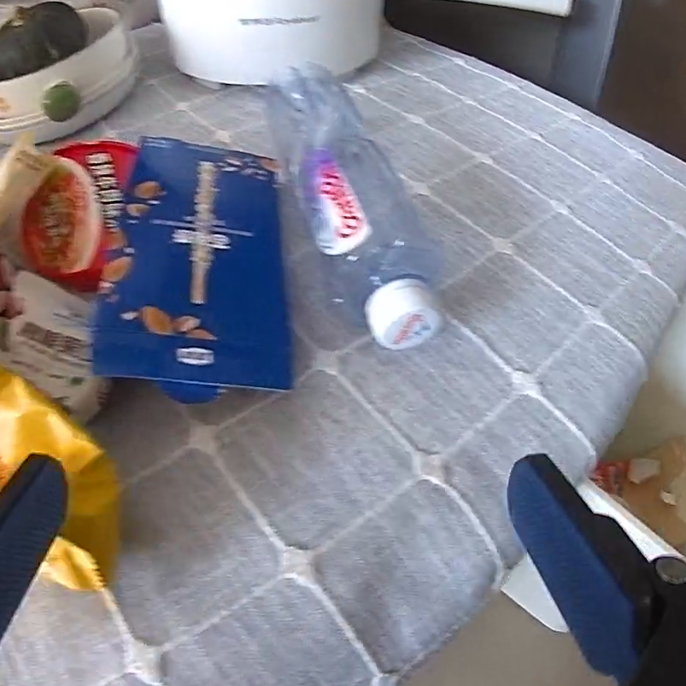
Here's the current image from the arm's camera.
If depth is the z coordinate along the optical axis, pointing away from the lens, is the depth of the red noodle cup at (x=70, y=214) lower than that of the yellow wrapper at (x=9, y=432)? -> No
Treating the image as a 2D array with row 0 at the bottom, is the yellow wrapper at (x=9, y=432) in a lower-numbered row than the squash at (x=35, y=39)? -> Yes
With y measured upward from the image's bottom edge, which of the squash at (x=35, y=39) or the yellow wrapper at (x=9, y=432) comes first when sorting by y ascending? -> The yellow wrapper
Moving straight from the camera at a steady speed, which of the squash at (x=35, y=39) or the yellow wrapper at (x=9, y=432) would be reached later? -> The squash
